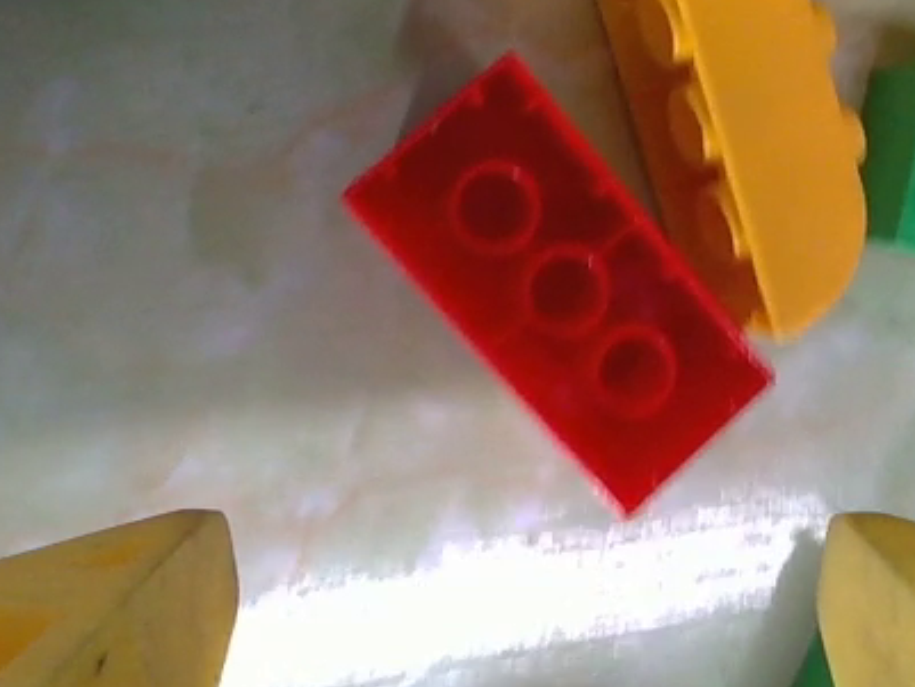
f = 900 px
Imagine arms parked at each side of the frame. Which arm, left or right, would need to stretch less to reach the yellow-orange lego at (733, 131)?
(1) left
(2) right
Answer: (2)
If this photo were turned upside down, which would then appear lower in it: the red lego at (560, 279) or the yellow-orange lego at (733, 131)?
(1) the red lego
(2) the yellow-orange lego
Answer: (2)
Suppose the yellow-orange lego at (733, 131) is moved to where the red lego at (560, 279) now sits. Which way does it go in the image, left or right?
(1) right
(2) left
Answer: (2)
